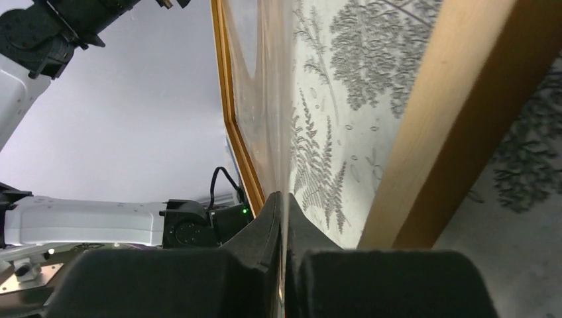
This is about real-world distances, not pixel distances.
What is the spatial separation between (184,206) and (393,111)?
1.367ft

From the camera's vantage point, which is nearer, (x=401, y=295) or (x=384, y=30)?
(x=401, y=295)

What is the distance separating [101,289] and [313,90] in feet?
0.529

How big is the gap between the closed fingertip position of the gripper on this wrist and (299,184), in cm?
8.9

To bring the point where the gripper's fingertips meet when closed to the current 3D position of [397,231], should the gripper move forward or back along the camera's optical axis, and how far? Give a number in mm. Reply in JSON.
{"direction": "back", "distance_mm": 50}

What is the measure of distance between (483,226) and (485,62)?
0.155 feet

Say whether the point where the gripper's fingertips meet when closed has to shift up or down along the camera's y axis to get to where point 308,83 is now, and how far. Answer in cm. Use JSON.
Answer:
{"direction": "up", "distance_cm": 6.8}

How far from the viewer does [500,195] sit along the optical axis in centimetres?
7.5

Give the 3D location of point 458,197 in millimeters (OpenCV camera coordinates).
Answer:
(53, 11, 87)

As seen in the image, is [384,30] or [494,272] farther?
[384,30]

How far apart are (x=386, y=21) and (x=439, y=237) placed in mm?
80

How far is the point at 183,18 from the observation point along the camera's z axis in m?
0.551

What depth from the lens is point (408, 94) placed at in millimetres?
101

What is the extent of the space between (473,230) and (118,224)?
0.455m

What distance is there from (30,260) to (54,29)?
0.687 metres

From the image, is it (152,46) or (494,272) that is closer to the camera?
(494,272)

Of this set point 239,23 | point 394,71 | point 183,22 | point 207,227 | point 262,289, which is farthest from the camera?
point 183,22

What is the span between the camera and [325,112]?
0.165 m

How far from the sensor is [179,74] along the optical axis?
615 millimetres

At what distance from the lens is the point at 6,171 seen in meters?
0.621

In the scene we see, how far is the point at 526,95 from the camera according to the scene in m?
0.065

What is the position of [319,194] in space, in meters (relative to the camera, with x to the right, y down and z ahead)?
(0.025, 0.022, 0.200)

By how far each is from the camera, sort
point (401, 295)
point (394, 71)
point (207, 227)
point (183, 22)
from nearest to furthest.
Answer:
point (401, 295)
point (394, 71)
point (207, 227)
point (183, 22)

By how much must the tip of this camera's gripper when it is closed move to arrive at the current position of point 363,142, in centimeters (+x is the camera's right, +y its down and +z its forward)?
(3.8, -2.8, -1.6)

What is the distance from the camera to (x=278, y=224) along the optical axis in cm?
9.7

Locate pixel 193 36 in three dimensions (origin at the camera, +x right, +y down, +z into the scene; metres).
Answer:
(-0.181, -0.255, 0.575)

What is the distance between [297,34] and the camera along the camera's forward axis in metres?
0.183
